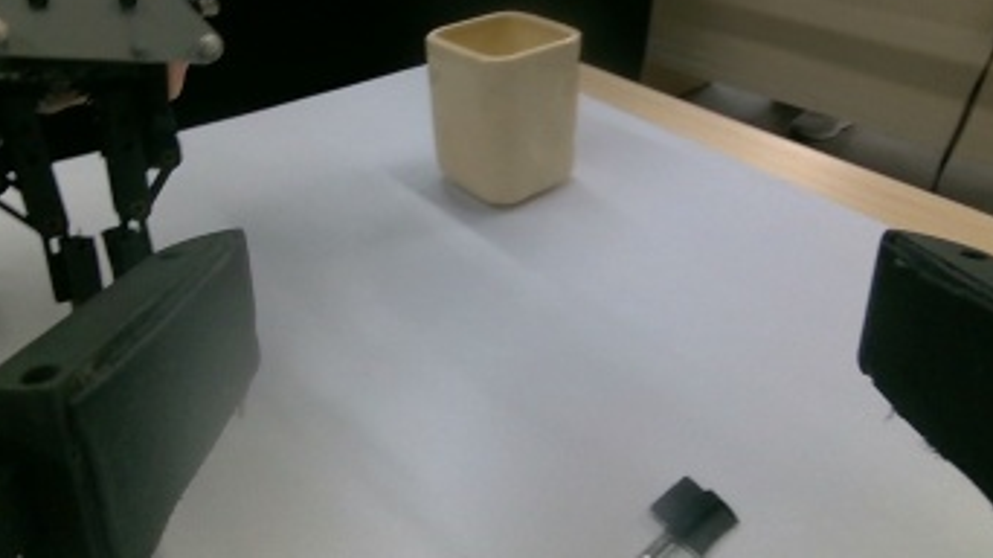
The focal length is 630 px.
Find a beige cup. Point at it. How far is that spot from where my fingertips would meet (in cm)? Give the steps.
Where the fingertips would meet: at (550, 244), depth ≈ 11.2 cm
Beige cup: at (506, 100), depth ≈ 39.2 cm
Ahead = object depth − fingertip depth = 39.2 − 11.2 = 28.0 cm
Right of the fingertips ≈ -0.5 cm
Down from the fingertips ≈ -7.3 cm
Distance = √(ahead² + right² + down²) = √(28.0² + (-0.5)² + (-7.3)²) = 28.9 cm
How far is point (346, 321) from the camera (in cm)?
34.9
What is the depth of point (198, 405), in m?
0.073
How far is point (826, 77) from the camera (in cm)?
144.8
